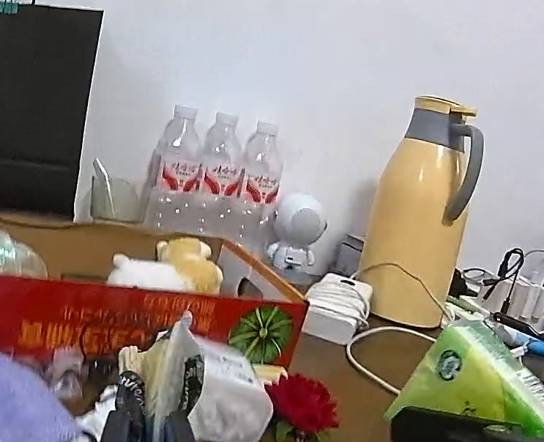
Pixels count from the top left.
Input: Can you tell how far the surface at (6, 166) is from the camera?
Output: about 61.2 cm
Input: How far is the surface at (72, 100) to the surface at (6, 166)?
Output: about 11.5 cm
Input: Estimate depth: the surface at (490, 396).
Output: about 17.3 cm
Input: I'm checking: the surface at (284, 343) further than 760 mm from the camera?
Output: no
